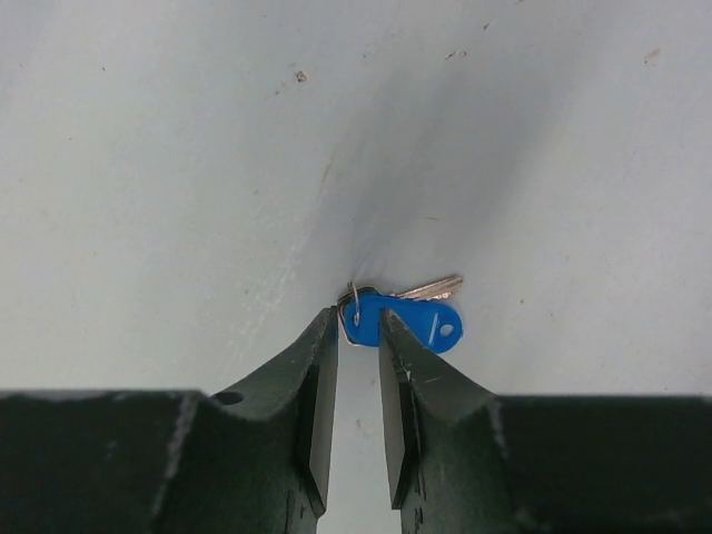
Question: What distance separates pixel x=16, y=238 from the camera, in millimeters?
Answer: about 176 millimeters

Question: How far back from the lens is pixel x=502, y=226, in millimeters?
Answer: about 176 millimeters

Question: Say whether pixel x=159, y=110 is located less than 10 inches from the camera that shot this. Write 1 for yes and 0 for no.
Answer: 1

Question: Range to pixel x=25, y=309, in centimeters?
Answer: about 18.2 centimeters

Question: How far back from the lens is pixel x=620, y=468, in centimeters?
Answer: about 3.1 centimeters

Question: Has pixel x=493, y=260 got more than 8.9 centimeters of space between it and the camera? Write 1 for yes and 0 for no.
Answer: 1

